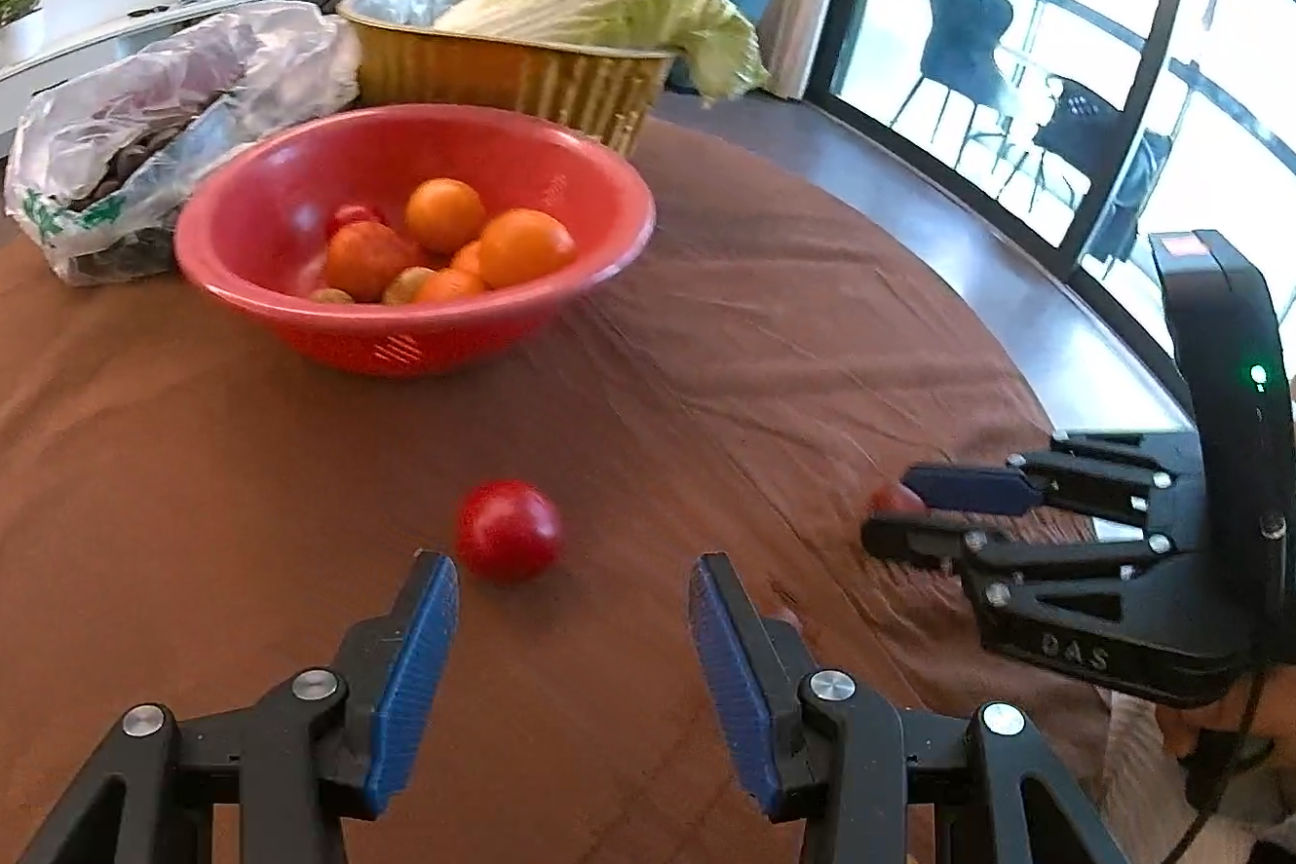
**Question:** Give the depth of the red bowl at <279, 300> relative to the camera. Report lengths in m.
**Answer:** ~0.17 m.

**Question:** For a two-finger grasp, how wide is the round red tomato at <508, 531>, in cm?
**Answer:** ~3 cm.

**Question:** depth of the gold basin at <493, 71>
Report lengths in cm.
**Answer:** ~29 cm.

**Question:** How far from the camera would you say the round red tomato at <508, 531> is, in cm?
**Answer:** ~16 cm.

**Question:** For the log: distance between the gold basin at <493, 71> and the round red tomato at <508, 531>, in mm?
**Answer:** ~253 mm.

